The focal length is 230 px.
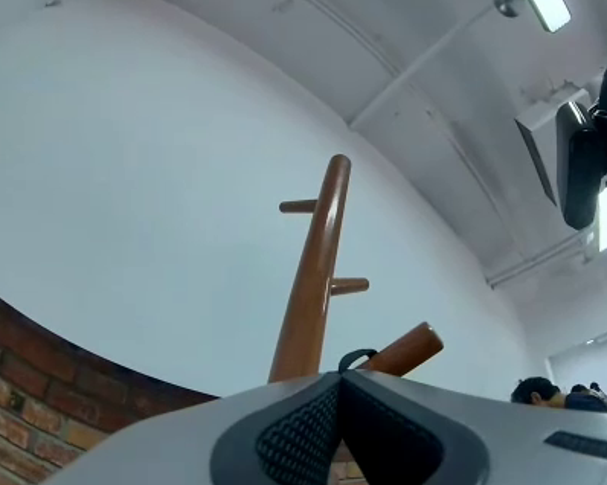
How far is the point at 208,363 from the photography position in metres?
0.40

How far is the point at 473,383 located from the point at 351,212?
1.21 m

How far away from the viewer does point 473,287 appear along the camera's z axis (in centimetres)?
172.0

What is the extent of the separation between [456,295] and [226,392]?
1582mm

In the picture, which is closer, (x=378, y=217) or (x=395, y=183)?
(x=378, y=217)

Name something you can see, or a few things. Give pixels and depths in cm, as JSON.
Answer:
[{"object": "peg", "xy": [404, 348], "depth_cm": 11.0}]

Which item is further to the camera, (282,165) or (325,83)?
(325,83)

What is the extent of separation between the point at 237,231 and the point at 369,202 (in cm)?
81.4

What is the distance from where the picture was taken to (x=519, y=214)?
1855mm

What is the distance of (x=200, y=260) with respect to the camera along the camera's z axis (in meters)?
0.51

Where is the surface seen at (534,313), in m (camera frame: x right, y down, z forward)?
(3.819, 1.122, 2.612)

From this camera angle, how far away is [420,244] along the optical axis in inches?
53.49

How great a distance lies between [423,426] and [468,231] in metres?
2.73

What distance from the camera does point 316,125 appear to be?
1.28 meters

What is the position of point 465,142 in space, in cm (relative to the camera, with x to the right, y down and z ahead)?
(131.6, -86.7, 157.6)

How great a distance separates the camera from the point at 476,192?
71.80 inches

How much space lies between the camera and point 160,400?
398mm

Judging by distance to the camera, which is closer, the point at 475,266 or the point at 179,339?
the point at 179,339
